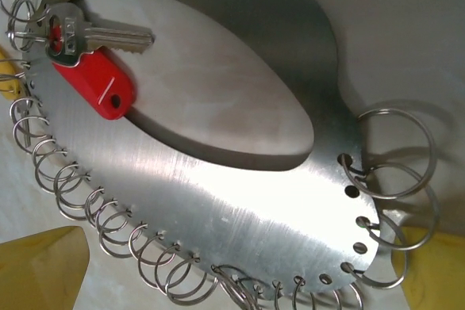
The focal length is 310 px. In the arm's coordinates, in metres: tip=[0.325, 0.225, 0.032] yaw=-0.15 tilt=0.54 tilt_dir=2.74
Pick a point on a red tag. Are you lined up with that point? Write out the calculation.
Red tag: pixel (99, 80)
Spot straight below the gripper: (268, 210)
Offset right in the image ≈ -0.069 m
Offset up in the image ≈ 0.040 m
Image right, in the arm's axes = (cos(yaw), sin(yaw)) = (cos(-0.15), sin(-0.15)) = (0.989, -0.149)
Image up, in the arm's axes = (-sin(yaw), cos(yaw)) = (0.149, 0.989)
Move = offset right × image right + offset up × image up = -0.069 × (0.989, -0.149) + 0.040 × (0.149, 0.989) = (-0.062, 0.050) m
Target = tip + move = (0.325, 0.225) + (-0.062, 0.050) = (0.263, 0.275) m
Length of the move = √((-0.062)² + 0.050²) = 0.080 m
Lined up (within 0.02 m)? 0.080 ≥ 0.02, so no
